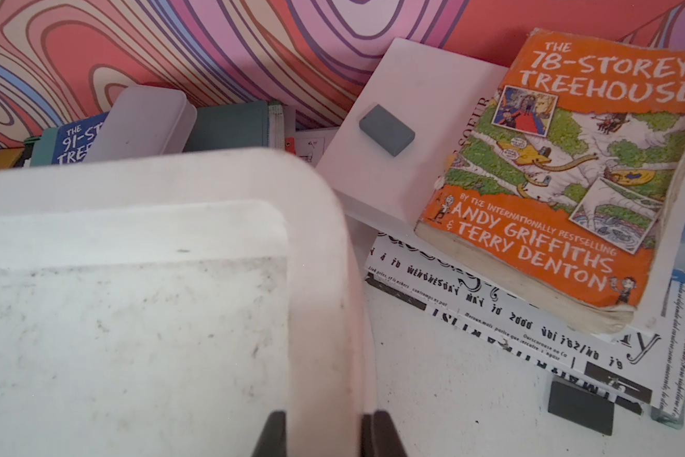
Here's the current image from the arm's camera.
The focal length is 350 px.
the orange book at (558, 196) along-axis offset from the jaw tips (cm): 15.7
